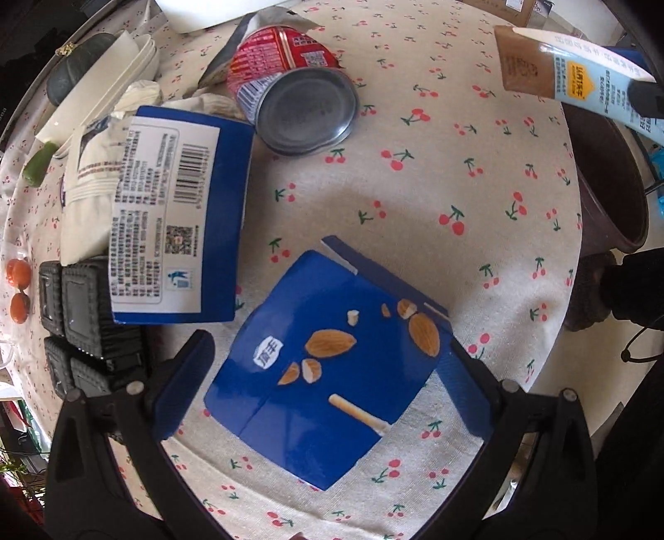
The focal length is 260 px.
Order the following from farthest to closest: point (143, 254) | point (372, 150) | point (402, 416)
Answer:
point (372, 150) → point (402, 416) → point (143, 254)

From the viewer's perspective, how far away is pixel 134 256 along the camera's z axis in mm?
79

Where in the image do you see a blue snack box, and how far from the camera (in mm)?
(328, 374), 86 mm

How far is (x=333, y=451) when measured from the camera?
0.076m

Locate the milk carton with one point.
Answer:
(581,71)

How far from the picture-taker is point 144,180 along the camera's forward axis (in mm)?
77

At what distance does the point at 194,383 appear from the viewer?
0.271 feet

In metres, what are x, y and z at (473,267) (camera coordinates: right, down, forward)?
(0.072, 0.003, 0.105)

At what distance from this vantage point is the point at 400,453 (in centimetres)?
9.6

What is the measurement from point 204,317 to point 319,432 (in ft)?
0.217

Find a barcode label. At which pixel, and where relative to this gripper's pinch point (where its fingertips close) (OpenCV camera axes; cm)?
[174, 216], offset (-5.7, -5.2, -4.4)

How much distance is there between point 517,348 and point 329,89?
0.152 m

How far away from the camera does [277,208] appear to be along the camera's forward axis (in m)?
0.130

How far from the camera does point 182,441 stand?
10.9 centimetres

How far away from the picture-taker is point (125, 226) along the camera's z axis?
75 mm

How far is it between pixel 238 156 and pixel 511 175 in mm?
141

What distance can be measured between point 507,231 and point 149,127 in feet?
0.551

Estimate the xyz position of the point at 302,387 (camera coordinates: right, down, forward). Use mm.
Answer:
(-7, 47, 86)

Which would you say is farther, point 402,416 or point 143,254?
point 402,416

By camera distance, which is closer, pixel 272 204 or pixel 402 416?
pixel 402 416
